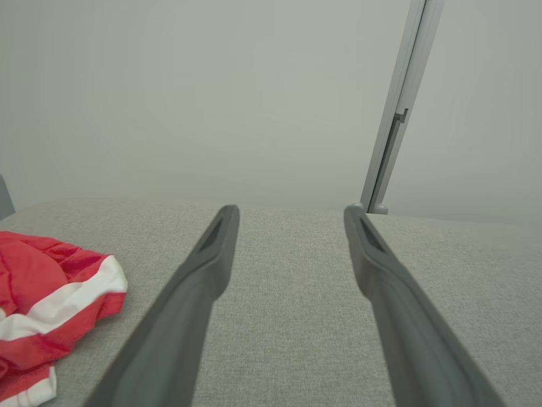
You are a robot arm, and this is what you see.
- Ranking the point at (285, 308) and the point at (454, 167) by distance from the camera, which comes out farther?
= point at (454, 167)
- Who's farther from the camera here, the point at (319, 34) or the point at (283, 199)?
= point at (283, 199)
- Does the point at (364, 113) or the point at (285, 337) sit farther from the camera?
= point at (364, 113)
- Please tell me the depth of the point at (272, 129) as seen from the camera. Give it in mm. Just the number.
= 664
